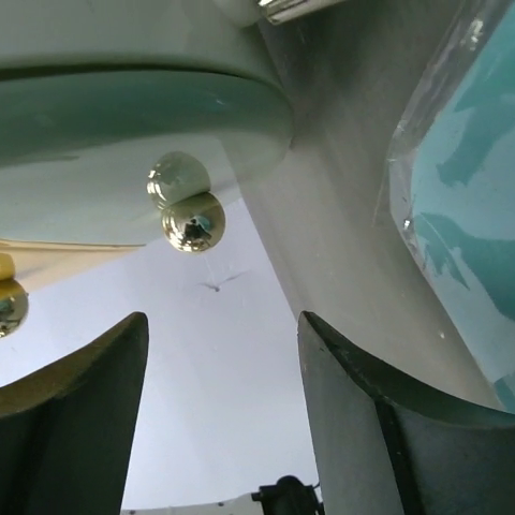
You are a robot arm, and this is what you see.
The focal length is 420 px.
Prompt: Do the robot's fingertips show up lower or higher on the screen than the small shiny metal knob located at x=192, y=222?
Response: lower

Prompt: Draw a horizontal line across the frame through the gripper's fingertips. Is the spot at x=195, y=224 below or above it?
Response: above

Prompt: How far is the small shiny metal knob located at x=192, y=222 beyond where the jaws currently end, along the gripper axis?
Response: 2.3 centimetres

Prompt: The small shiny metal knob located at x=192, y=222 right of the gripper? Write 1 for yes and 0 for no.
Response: 0

